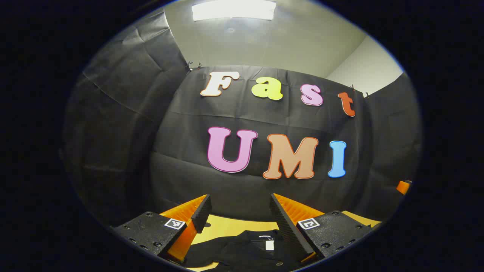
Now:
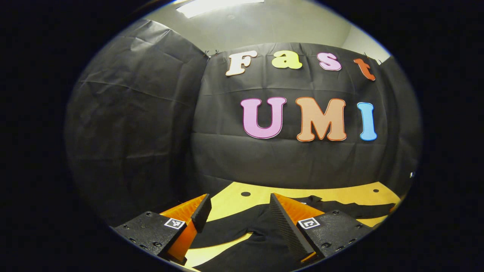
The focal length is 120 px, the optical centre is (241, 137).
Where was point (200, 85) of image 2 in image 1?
[171, 100]
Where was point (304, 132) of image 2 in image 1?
[272, 170]
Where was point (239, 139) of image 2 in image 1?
[201, 168]
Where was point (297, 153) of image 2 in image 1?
[260, 190]
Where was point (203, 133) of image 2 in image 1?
[164, 155]
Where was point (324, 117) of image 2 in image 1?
[294, 156]
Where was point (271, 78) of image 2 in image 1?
[246, 107]
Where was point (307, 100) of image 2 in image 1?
[279, 137]
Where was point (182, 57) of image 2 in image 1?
[162, 64]
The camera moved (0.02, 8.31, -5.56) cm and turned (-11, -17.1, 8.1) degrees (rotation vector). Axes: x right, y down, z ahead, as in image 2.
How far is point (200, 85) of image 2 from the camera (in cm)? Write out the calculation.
Same point in image 1: (171, 100)
Lens distortion: too large to triangulate
Depth by eye ≈ 96.3 cm
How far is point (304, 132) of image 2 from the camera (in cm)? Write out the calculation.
Same point in image 1: (272, 170)
Lens distortion: too large to triangulate
Depth by eye ≈ 63.1 cm
